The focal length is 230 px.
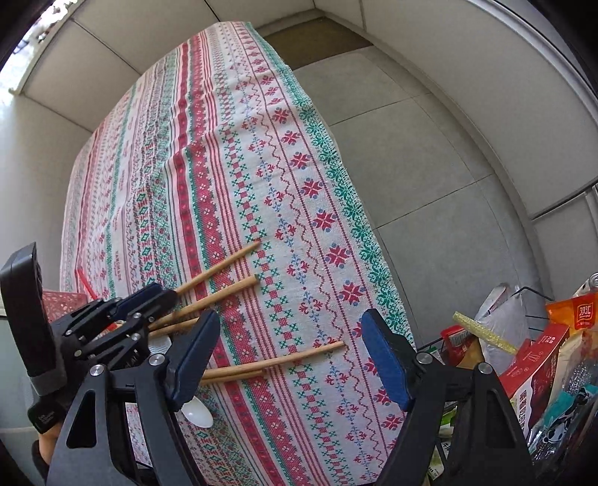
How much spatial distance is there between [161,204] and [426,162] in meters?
0.555

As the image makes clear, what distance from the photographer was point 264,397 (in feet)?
0.555

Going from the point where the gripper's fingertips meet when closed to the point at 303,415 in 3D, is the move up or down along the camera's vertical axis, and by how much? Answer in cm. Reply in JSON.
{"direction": "down", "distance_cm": 9.9}

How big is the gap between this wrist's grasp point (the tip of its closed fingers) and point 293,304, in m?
0.044

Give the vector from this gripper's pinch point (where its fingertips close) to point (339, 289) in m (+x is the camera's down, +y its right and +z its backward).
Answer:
(-0.010, 0.033, -0.034)

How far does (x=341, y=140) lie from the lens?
1.734 feet

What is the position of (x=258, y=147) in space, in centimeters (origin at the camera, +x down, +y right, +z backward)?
(-10.0, -3.2, -20.0)

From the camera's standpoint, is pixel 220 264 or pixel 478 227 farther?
pixel 478 227

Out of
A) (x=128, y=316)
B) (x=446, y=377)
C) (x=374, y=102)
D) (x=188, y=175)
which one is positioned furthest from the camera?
(x=374, y=102)

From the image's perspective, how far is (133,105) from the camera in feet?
1.069

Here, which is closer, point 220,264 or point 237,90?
point 220,264

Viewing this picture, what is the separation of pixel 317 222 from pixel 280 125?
0.347 ft

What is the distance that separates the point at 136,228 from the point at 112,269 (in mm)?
77

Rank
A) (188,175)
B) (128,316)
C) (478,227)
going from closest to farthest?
1. (128,316)
2. (188,175)
3. (478,227)

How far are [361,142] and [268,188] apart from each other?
43.6cm

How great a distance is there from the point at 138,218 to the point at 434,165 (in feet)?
1.980

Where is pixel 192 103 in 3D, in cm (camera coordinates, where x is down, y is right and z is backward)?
(-21.1, -14.1, -25.2)

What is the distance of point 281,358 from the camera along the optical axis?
16.4 centimetres

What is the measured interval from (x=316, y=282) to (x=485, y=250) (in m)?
0.483

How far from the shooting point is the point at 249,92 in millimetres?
225

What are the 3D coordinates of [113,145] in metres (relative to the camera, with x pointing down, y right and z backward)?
(-0.215, -0.360, -0.318)

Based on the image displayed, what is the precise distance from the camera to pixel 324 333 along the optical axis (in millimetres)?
163

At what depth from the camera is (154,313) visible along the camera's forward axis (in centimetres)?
16.9

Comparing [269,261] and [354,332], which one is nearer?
[354,332]

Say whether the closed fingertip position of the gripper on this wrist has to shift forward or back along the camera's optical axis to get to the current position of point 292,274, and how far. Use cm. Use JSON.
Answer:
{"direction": "forward", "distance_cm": 4.7}

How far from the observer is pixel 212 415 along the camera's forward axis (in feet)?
0.592

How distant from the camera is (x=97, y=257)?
26.5 centimetres
